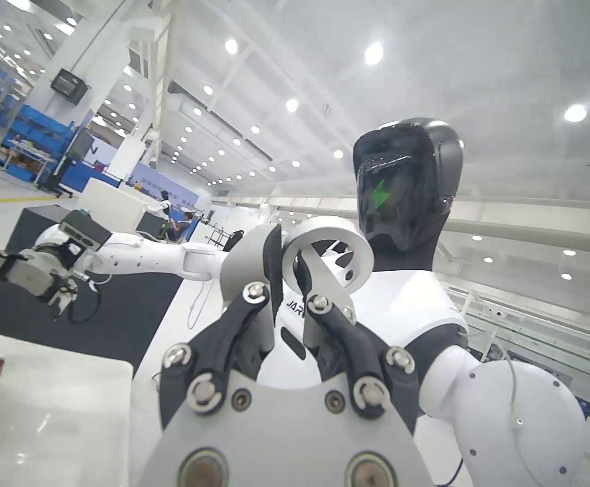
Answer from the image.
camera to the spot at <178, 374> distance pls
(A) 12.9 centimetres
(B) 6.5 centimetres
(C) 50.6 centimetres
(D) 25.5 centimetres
(B)

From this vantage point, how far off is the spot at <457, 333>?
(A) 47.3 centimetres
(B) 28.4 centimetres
(B)

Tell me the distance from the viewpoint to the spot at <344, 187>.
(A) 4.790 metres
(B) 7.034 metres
(B)

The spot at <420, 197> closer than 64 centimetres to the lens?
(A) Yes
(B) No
(A)

